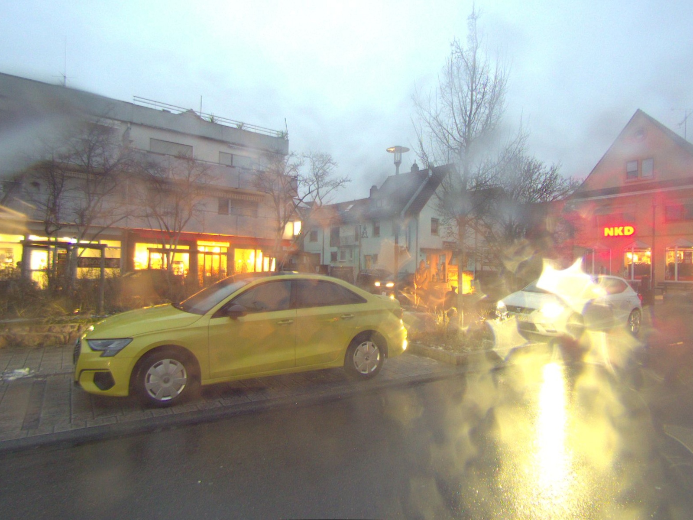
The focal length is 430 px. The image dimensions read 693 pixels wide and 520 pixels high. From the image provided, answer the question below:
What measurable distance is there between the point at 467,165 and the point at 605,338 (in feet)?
16.3

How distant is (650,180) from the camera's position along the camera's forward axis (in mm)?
31459

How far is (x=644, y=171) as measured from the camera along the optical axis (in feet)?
105

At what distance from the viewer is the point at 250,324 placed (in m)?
5.05

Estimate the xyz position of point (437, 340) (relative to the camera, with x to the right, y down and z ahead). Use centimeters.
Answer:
(174, 149, 827)

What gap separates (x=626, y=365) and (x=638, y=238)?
26.4 m

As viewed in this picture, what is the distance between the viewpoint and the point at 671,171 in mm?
30759

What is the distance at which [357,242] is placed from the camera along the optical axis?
139 feet

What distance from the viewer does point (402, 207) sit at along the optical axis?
37.4 meters

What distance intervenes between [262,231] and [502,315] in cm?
1936

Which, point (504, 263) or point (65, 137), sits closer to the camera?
point (65, 137)

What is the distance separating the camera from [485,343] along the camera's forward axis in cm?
797

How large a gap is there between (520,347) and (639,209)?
3070 cm

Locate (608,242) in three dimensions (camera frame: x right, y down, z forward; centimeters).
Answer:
(2020, -126, 3369)

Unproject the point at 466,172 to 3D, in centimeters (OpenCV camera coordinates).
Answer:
(233, -163, 839)

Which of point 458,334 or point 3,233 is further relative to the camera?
point 3,233

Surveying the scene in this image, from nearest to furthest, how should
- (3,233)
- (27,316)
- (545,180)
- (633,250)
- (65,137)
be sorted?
(27,316) → (65,137) → (545,180) → (3,233) → (633,250)

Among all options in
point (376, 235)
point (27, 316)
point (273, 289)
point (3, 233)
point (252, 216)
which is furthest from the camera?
point (376, 235)

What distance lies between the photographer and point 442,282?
15905 millimetres

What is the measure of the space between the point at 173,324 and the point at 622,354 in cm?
1038

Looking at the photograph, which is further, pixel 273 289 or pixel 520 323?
pixel 520 323

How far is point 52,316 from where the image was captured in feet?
24.7

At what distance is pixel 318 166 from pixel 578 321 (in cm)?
682
